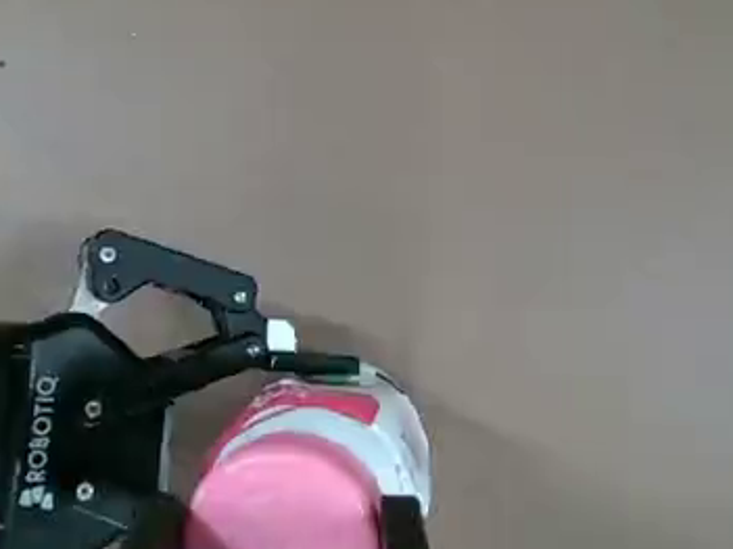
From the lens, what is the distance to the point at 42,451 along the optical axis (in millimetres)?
243

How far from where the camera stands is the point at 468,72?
0.357 meters

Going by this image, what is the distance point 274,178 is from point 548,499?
0.594 ft

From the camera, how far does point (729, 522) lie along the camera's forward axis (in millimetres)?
344

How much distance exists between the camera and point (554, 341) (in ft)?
1.149

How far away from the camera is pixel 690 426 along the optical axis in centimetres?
34.6

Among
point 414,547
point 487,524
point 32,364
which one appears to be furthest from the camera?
point 487,524

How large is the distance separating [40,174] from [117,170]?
0.036 meters

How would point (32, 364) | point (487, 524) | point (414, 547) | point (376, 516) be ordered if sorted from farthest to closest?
1. point (487, 524)
2. point (32, 364)
3. point (376, 516)
4. point (414, 547)

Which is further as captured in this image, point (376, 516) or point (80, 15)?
point (80, 15)

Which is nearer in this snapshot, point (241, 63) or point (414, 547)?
point (414, 547)

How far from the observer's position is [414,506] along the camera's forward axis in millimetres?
140

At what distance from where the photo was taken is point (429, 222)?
354 mm

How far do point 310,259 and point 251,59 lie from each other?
3.74 inches

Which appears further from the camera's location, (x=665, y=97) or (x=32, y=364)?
(x=665, y=97)

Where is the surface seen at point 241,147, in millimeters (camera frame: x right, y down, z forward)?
(-56, -57, 359)

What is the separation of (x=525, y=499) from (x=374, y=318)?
0.325 feet

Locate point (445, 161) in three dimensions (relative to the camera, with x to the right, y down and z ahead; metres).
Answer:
(0.034, -0.050, 0.356)

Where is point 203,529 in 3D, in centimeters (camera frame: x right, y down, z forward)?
(-3.0, 4.7, 15.0)

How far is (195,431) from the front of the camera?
35.0cm

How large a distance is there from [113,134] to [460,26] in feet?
0.538

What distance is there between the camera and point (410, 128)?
0.357m

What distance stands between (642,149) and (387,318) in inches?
5.21
